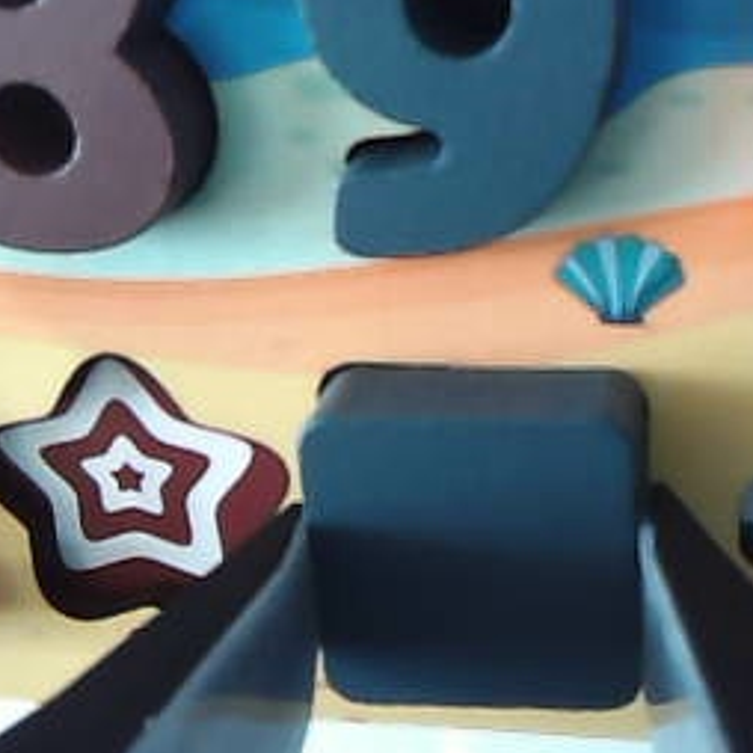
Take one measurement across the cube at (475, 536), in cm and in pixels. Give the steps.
Physical size ~ 3.2 cm
Edges: (475, 366), (475, 707)
Size in the image = 707 - 366 = 341 px
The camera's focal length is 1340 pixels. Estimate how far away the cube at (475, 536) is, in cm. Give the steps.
Depth = focal length * physical size / size in the image = 1340 * 3.2 / 341 = 12.6 cm
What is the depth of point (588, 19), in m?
0.11
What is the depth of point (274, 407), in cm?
14.4
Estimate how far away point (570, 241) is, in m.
0.13
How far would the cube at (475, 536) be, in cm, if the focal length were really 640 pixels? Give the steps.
Depth = focal length * physical size / size in the image = 640 * 3.2 / 341 = 6.0 cm
